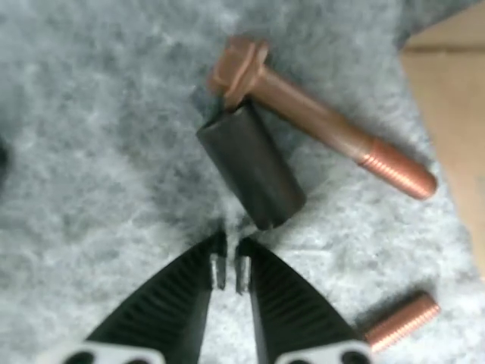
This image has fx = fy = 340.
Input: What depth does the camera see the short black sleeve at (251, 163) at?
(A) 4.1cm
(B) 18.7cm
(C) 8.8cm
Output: C
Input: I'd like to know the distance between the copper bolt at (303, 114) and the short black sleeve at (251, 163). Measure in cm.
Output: 1.8cm.
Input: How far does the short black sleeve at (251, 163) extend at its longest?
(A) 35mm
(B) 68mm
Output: A
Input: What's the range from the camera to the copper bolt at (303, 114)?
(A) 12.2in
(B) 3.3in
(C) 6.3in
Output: B
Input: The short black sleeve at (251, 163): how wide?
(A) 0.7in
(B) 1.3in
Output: A
